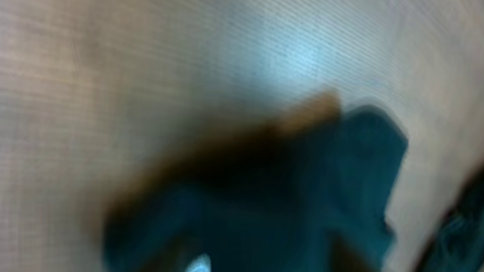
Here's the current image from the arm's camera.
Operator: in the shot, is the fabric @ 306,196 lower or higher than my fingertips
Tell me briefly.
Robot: The fabric @ 306,196 is higher in the shot.
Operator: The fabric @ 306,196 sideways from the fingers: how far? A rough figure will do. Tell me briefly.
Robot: Approximately 2 cm to the right.
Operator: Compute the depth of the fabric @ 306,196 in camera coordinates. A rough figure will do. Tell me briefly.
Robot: Approximately 16 cm.
